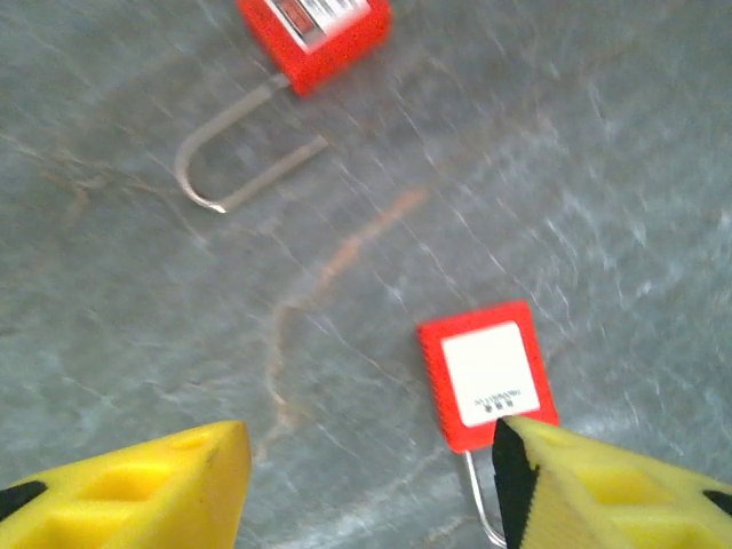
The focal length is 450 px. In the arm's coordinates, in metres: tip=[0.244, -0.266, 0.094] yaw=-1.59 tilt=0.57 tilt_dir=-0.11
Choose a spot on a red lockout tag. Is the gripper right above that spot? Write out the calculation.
Red lockout tag: at (482, 353)
Spot straight below the gripper: (356, 389)
Gap right in the image ≈ 0.043 m
Gap up in the image ≈ 0.014 m
Image right, in the arm's axes = (cos(yaw), sin(yaw)) = (cos(-1.59), sin(-1.59)) = (-0.019, -1.000)
Image up, in the arm's axes = (-sin(yaw), cos(yaw)) = (1.000, -0.019)
Move = gap right × image right + gap up × image up = 0.043 × (-0.019, -1.000) + 0.014 × (1.000, -0.019) = (0.013, -0.043) m
New position = tip + move = (0.244, -0.266) + (0.013, -0.043) = (0.257, -0.309) m
Distance to move = √(0.013² + (-0.043)²) = 0.045 m
Lined up (within 0.02 m)? 0.045 ≥ 0.02, so no
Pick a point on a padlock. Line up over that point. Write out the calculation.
Padlock: at (313, 39)
Spot straight below the gripper: (356, 389)
Gap right in the image ≈ -0.015 m
Gap up in the image ≈ 0.128 m
Image right, in the arm's axes = (cos(yaw), sin(yaw)) = (cos(-1.59), sin(-1.59)) = (-0.019, -1.000)
Image up, in the arm's axes = (-sin(yaw), cos(yaw)) = (1.000, -0.019)
Move = gap right × image right + gap up × image up = -0.015 × (-0.019, -1.000) + 0.128 × (1.000, -0.019) = (0.128, 0.013) m
New position = tip + move = (0.244, -0.266) + (0.128, 0.013) = (0.372, -0.253) m
Distance to move = √(0.128² + 0.013²) = 0.129 m
Lined up before moving (within 0.02 m)? 0.129 ≥ 0.02, so no
